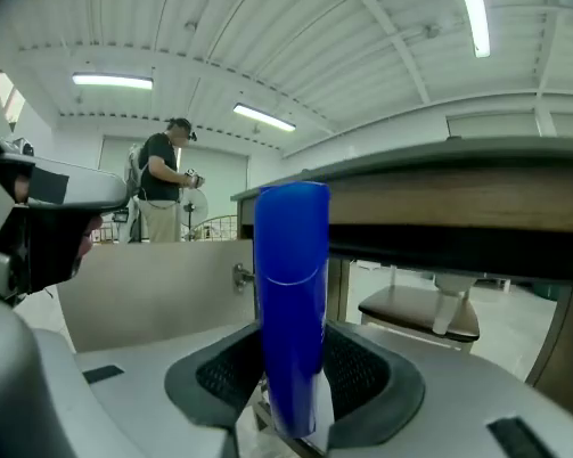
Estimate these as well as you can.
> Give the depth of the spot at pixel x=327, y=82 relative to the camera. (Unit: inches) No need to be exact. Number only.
83
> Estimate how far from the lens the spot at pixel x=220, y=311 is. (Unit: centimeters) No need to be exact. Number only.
30
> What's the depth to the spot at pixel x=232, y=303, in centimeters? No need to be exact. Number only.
32
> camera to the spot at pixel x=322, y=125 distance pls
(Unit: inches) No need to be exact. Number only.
122
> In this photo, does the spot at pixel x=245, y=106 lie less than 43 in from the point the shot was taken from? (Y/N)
N
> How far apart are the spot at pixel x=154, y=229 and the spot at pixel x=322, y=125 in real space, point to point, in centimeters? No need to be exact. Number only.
329
